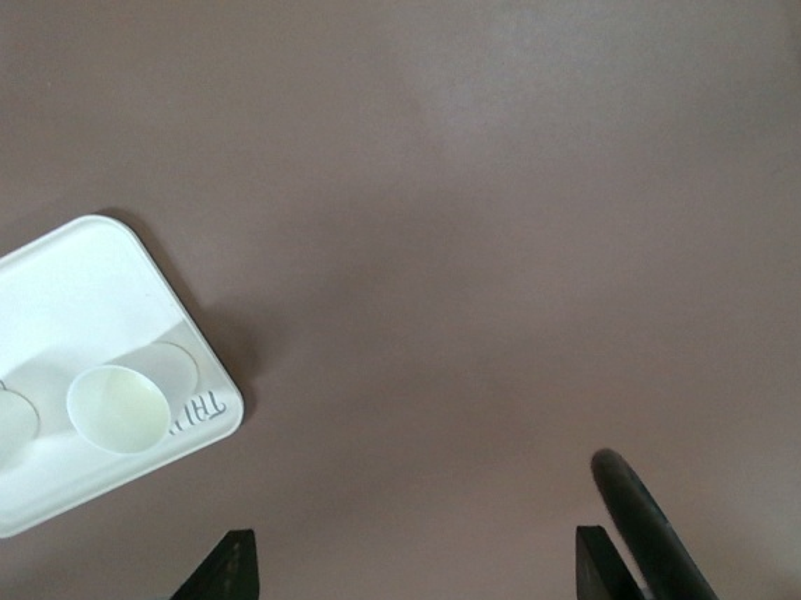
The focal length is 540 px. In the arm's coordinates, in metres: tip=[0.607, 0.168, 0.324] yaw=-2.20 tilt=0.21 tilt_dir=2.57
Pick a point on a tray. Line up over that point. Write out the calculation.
Tray: pixel (86, 297)
Going straight down, the gripper lands at: (429, 287)
Offset right in the picture ≈ -0.295 m
Offset up in the picture ≈ -0.002 m
Picture right, in the arm's axes = (cos(yaw), sin(yaw)) = (cos(-2.20), sin(-2.20)) = (-0.589, -0.808)
Picture up, in the arm's axes = (-sin(yaw), cos(yaw)) = (0.808, -0.589)
Move = offset right × picture right + offset up × picture up = -0.295 × (-0.589, -0.808) + (-0.002) × (0.808, -0.589) = (0.172, 0.240) m
New position = tip + move = (0.607, 0.168) + (0.172, 0.240) = (0.779, 0.408) m
Length of the move = √(0.172² + 0.240²) = 0.295 m
Lined up already (within 0.02 m)? 0.295 ≥ 0.02, so no
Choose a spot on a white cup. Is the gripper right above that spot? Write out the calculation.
White cup: pixel (126, 402)
Going straight down, the gripper lands at: (429, 287)
Offset right in the picture ≈ -0.244 m
Offset up in the picture ≈ -0.075 m
Picture right, in the arm's axes = (cos(yaw), sin(yaw)) = (cos(-2.20), sin(-2.20)) = (-0.589, -0.808)
Picture up, in the arm's axes = (-sin(yaw), cos(yaw)) = (0.808, -0.589)
Move = offset right × picture right + offset up × picture up = -0.244 × (-0.589, -0.808) + (-0.075) × (0.808, -0.589) = (0.083, 0.241) m
New position = tip + move = (0.607, 0.168) + (0.083, 0.241) = (0.690, 0.409) m
Length of the move = √(0.083² + 0.241²) = 0.255 m
Lined up (within 0.02 m)? 0.255 ≥ 0.02, so no
